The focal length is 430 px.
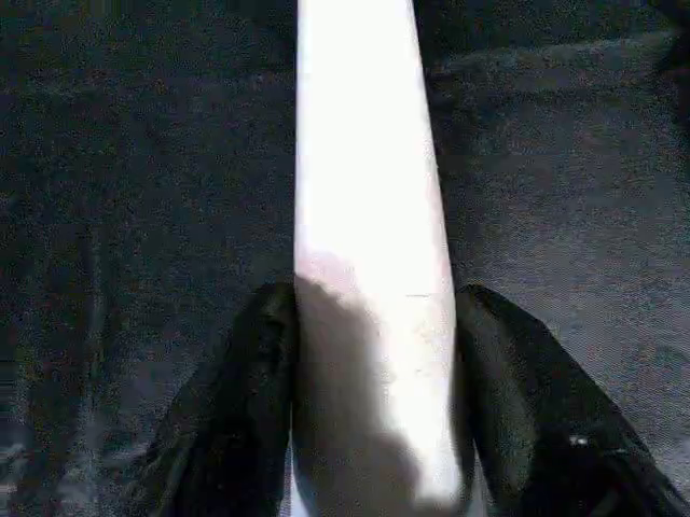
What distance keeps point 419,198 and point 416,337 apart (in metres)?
0.032

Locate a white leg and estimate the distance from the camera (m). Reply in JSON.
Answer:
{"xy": [367, 215], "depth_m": 0.094}

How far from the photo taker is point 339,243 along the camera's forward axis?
9.4 centimetres

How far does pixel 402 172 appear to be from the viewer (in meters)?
0.099

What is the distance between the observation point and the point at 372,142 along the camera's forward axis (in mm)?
100

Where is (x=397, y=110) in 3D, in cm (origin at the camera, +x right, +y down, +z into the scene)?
(1.2, -3.8, 10.4)

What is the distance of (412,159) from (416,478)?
0.068 meters

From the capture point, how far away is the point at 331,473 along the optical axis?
0.270 feet

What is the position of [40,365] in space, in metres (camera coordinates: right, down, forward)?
(-0.109, 0.036, 0.151)

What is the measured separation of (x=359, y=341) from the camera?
86 mm

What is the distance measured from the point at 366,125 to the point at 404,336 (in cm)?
5.1

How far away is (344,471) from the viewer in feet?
0.265

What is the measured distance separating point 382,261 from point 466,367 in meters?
0.029

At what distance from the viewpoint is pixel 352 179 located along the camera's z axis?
0.098m

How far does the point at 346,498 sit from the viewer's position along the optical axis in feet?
0.262
